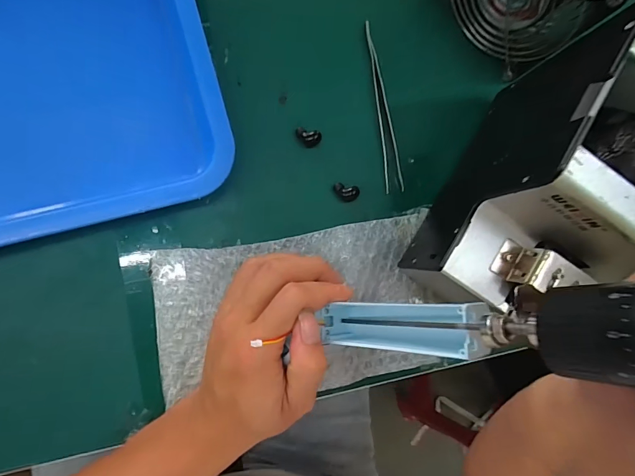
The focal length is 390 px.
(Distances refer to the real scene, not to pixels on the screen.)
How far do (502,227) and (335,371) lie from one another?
0.161m

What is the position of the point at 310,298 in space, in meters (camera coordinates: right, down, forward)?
(-0.004, 0.035, 0.226)

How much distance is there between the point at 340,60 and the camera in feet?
1.077

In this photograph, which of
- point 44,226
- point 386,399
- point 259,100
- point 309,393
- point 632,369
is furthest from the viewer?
point 386,399

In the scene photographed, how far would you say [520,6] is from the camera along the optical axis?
30.1 centimetres

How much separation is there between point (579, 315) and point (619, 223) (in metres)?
0.104

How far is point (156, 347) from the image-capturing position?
291 mm

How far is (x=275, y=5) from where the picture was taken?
0.323 metres

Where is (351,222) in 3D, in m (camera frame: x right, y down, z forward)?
(0.028, -0.013, 0.322)

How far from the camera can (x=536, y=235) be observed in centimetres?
26.1

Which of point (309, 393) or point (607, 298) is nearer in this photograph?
point (607, 298)

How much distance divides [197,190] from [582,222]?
23.7 cm

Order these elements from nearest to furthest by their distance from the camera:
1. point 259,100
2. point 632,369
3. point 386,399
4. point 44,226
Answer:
point 632,369, point 44,226, point 259,100, point 386,399

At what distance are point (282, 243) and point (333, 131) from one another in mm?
102

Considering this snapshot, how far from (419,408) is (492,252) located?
0.857 meters

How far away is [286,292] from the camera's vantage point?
0.222 m

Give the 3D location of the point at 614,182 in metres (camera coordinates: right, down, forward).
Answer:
(0.151, -0.028, 0.198)

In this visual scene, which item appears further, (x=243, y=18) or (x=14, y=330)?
(x=243, y=18)

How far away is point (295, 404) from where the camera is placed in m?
0.230

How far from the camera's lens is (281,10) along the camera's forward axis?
0.323 metres

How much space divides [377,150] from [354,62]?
0.077 metres

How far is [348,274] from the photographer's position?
0.309 metres

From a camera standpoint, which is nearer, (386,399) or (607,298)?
(607,298)
